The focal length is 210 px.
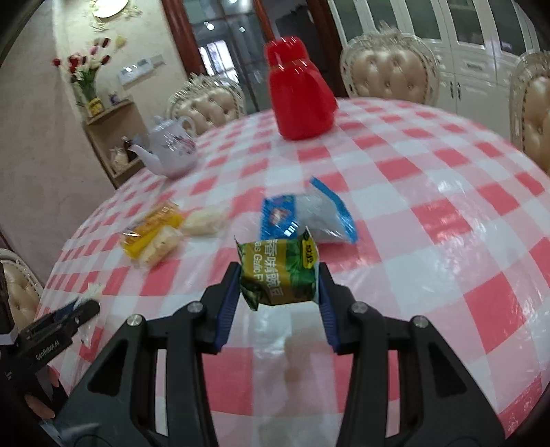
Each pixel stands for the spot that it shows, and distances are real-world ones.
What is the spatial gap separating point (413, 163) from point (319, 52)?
2138 mm

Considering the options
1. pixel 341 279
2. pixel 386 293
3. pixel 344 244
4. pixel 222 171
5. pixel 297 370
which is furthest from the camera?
pixel 222 171

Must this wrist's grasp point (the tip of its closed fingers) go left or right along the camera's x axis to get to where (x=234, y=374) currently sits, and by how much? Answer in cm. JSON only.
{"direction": "left", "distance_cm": 3.2}

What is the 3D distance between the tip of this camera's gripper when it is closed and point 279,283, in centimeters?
2.4

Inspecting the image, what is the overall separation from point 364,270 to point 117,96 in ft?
4.369

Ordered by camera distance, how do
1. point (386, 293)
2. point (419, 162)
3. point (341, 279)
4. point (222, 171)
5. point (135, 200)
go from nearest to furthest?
1. point (386, 293)
2. point (341, 279)
3. point (419, 162)
4. point (222, 171)
5. point (135, 200)

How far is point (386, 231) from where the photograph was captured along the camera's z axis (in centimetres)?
17.6

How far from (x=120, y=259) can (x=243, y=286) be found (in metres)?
0.315

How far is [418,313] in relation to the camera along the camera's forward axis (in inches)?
4.30

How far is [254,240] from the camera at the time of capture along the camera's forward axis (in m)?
0.228

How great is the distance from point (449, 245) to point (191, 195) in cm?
40.4

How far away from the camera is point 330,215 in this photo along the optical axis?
0.182 m

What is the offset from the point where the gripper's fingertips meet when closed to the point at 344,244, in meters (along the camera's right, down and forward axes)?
(0.058, -0.009, 0.052)

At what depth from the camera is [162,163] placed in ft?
1.448

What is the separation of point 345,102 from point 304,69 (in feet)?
1.101

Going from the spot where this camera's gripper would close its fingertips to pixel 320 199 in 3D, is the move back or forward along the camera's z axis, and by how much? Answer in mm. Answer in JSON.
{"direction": "forward", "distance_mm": 62}

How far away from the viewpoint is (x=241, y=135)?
0.610 meters

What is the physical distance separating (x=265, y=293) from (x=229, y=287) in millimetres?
24

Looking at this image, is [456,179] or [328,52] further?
[328,52]

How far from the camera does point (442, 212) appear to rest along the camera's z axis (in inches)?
6.48

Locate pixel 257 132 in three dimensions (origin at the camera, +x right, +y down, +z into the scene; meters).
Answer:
(-0.059, -0.239, 0.583)

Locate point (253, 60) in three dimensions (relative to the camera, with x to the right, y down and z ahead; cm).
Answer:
(-18.8, -122.0, 133.6)

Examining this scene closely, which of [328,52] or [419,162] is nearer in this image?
[419,162]

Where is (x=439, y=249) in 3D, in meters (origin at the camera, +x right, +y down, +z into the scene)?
(0.137, 0.029, 0.138)

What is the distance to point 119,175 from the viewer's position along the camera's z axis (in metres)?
0.910

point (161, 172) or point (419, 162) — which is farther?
point (161, 172)

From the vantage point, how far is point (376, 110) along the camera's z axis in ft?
1.533
